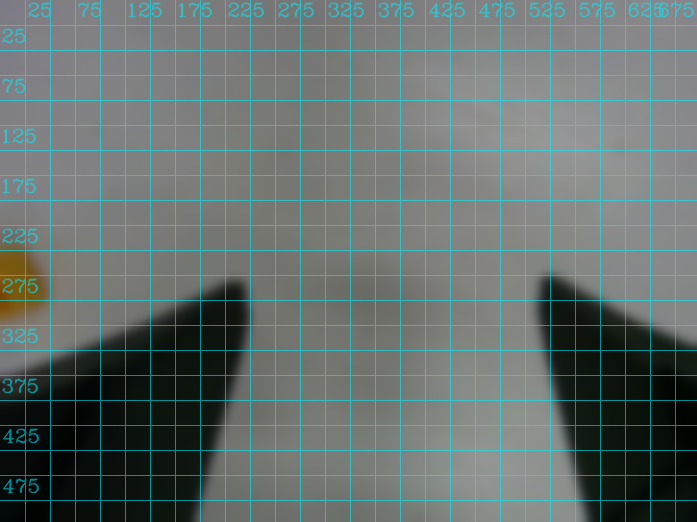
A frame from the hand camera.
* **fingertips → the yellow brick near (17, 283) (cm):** 21
